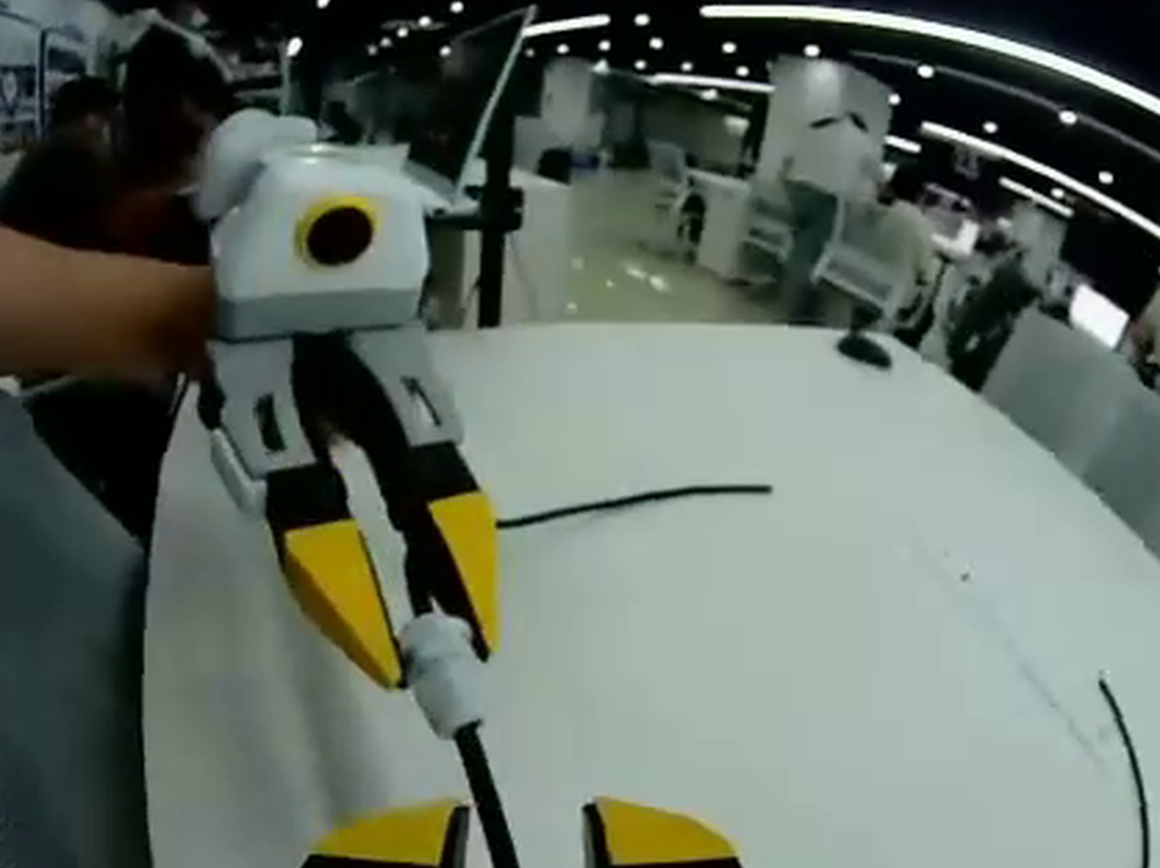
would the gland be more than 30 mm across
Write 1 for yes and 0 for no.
0
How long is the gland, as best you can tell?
31 mm
